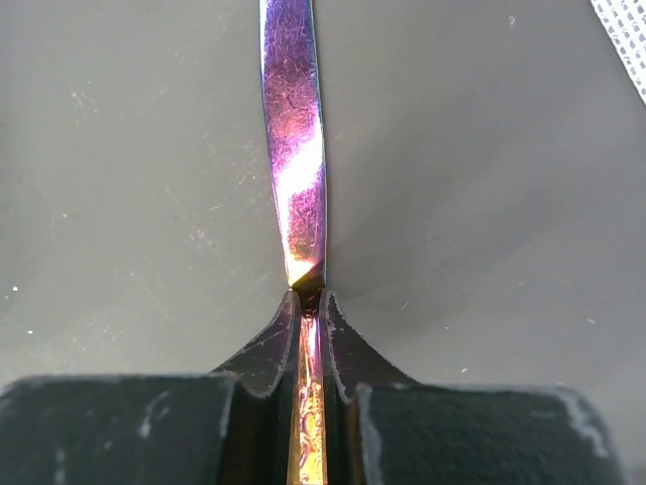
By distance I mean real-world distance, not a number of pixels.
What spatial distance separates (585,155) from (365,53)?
0.253 feet

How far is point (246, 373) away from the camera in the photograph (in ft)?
0.249

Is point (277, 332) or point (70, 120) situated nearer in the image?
point (277, 332)

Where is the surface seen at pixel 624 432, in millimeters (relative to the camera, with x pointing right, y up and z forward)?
(120, -75, 156)

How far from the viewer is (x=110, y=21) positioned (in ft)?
0.418

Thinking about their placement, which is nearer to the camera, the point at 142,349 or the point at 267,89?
the point at 267,89

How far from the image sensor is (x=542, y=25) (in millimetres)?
115

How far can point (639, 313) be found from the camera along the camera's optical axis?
0.458ft

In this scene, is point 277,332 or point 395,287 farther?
point 395,287

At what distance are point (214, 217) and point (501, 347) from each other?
0.119 m

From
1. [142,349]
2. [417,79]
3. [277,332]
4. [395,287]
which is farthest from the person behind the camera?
[142,349]

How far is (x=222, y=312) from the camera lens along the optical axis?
15.9 cm

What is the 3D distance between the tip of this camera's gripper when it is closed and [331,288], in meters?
0.008

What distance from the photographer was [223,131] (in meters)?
0.135

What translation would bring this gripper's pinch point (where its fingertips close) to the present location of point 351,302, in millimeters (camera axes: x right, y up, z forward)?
(15, -1, 2)

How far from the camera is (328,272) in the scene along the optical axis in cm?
14.8

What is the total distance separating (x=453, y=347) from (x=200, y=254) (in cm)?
10.4

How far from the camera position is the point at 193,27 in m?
0.125

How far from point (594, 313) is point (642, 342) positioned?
2.2 centimetres

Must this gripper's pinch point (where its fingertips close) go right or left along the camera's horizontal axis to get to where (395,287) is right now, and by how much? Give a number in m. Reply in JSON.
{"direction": "right", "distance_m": 0.030}

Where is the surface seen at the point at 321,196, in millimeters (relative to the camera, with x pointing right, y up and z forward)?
(0, 17, 138)

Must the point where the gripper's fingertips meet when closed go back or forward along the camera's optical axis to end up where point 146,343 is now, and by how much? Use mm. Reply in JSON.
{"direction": "forward", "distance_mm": 19}

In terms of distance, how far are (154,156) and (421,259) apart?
0.102 metres

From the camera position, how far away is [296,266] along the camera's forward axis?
148 millimetres

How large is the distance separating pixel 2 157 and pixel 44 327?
74 millimetres

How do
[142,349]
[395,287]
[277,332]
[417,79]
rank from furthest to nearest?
[142,349]
[395,287]
[417,79]
[277,332]

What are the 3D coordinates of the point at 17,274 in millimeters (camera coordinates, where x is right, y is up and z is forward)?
(-128, -12, 164)
